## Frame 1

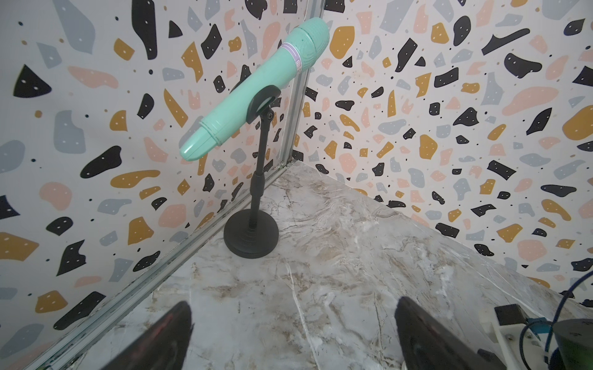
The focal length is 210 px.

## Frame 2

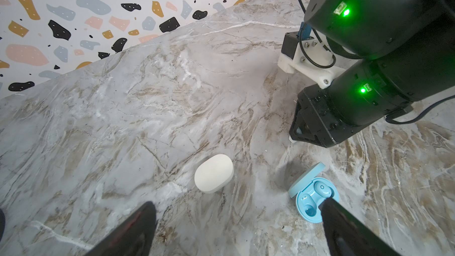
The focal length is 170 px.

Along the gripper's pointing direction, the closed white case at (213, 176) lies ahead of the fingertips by 113 mm.
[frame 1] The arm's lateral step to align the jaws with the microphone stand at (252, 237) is 81 mm to the left.
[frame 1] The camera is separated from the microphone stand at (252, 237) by 412 mm.
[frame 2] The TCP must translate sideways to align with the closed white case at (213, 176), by 35 mm to the left.
